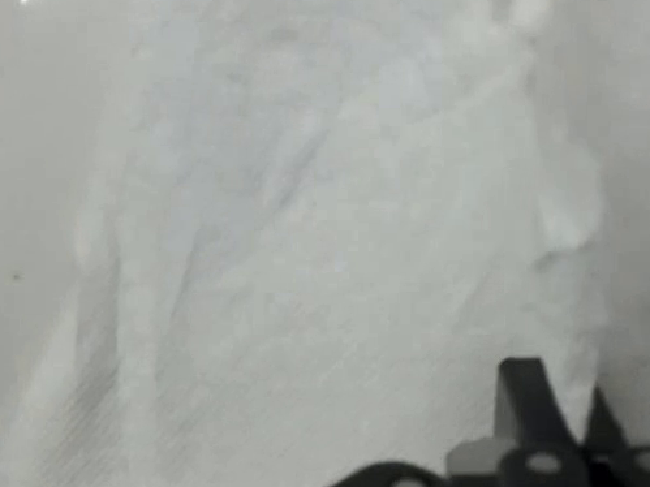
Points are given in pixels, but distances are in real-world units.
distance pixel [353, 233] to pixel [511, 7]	5.0 centimeters
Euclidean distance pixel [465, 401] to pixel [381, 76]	6.3 centimeters
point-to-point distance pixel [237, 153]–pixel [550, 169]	6.1 centimeters
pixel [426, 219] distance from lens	17.9 centimeters
